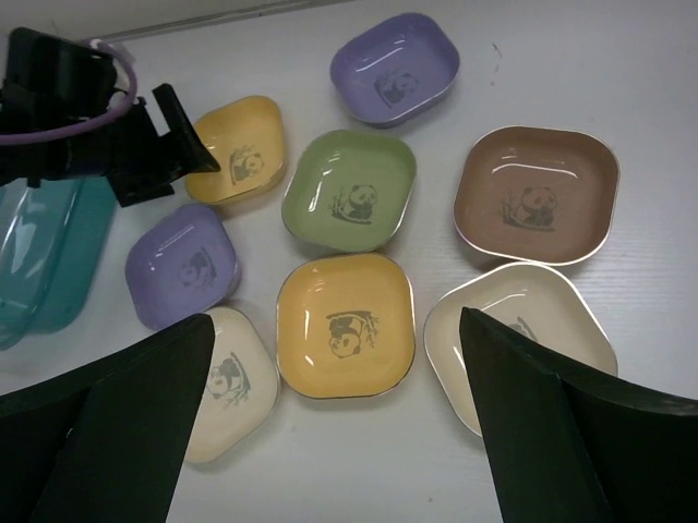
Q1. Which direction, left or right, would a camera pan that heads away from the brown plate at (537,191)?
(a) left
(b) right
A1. (a) left

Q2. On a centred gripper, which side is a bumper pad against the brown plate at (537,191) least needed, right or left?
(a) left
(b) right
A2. (a) left

